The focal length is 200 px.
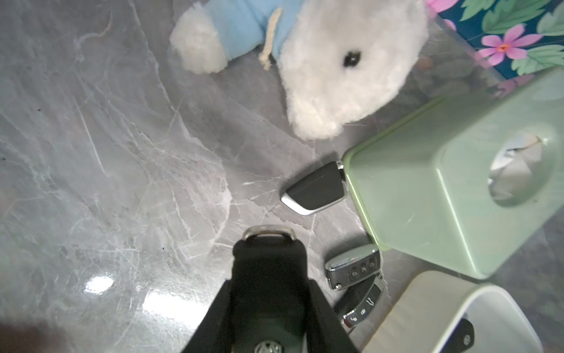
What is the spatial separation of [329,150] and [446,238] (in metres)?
0.12

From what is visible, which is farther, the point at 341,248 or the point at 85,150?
the point at 341,248

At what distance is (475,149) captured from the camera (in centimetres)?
14.4

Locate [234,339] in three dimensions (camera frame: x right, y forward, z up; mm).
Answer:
(-15, 78, -60)

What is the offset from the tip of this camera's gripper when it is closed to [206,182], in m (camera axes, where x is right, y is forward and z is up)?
(-0.065, 0.097, 0.046)

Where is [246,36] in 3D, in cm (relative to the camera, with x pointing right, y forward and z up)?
(-2.2, 16.2, 10.9)

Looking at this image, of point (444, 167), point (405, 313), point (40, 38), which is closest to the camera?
point (444, 167)

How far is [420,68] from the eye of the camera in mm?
261

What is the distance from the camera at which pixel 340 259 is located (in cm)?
21.3

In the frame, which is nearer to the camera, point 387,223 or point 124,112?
point 124,112

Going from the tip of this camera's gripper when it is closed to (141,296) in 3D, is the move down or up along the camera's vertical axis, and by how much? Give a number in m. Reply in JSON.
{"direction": "down", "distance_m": 0.051}

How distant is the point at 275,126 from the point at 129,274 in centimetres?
19.0

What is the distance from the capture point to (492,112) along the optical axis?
0.15 meters

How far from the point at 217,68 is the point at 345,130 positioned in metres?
0.15

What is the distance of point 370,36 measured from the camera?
129 millimetres

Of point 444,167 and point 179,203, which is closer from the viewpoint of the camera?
point 444,167

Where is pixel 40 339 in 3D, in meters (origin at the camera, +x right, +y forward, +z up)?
(-0.192, 0.162, -0.125)

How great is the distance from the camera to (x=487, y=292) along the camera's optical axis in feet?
0.71

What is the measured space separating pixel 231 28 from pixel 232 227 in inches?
6.38

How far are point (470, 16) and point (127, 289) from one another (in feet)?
1.68

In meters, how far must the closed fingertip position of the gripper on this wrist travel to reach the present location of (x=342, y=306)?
0.17

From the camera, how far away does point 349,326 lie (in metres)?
0.22

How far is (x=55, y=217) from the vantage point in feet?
0.54

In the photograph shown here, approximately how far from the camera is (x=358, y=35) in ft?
0.42

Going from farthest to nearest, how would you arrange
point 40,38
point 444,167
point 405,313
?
point 405,313 → point 40,38 → point 444,167

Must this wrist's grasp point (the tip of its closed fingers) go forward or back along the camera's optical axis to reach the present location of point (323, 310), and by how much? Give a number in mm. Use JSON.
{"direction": "back", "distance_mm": 24}

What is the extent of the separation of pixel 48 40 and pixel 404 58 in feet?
0.92
